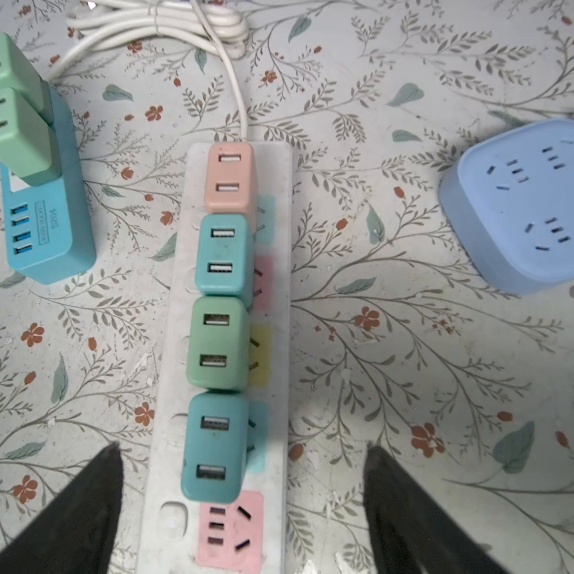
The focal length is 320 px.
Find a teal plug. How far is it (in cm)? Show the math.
Position in the image: (215, 447)
Opposite edges: (185, 444), (247, 450)
Span in pixels = √((247 - 185)² + (450 - 444)²) = 62 px
Physical span ≈ 2.8 cm
Depth = focal length × physical span / span in pixels = 320 × 2.8 / 62 = 14.5 cm
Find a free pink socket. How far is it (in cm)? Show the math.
Position in the image: (230, 530)
Opposite edges: (199, 530), (262, 532)
Span in pixels = √((262 - 199)² + (532 - 530)²) = 63 px
Physical span ≈ 3.3 cm
Depth = focal length × physical span / span in pixels = 320 × 3.3 / 63 = 16.8 cm
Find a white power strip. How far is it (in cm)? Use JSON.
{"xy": [171, 393], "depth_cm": 19.1}
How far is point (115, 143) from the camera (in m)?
0.285
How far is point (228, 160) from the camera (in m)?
0.179
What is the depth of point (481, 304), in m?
0.216
